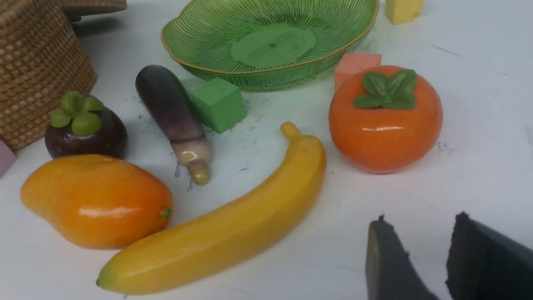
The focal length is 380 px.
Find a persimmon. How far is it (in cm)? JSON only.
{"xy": [385, 106], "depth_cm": 26.2}
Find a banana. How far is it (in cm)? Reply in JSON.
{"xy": [200, 247], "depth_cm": 22.4}
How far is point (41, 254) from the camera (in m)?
0.286
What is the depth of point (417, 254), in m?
0.242
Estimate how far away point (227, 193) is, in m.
0.305
